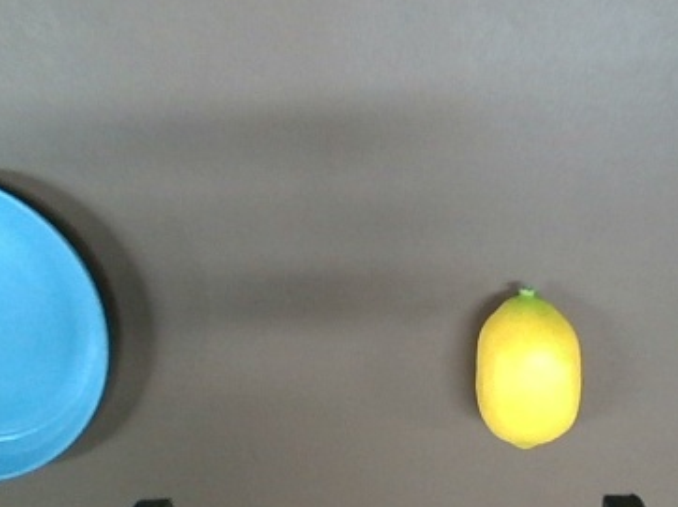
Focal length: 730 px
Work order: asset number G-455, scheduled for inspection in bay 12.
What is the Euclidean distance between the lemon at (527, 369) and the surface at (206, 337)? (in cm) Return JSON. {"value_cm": 20.4}
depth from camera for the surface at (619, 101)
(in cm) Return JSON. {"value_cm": 39.3}
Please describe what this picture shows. The picture shows a yellow lemon with a green tip and part of a round blue dish resting on a plain grey surface, with two dark gripper tips visible at the lower edge.
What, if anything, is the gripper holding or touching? The gripper is not holding or touching any object.
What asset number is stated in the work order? The asset number stated in the work order is G-455.
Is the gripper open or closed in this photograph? The gripper is open.
